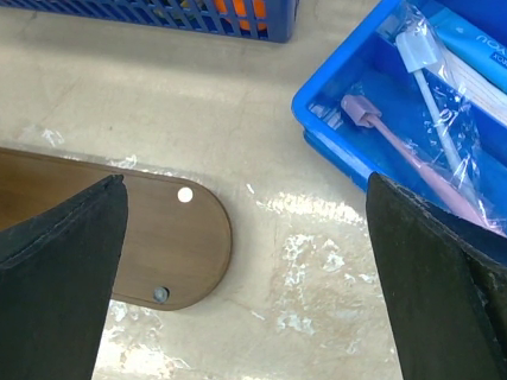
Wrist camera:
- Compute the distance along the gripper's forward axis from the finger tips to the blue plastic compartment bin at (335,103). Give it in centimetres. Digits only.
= 17.6
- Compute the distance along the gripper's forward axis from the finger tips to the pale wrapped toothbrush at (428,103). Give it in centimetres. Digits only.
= 14.0
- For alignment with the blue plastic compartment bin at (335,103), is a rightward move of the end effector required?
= Yep.
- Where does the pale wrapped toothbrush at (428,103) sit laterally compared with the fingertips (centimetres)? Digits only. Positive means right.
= 12.6
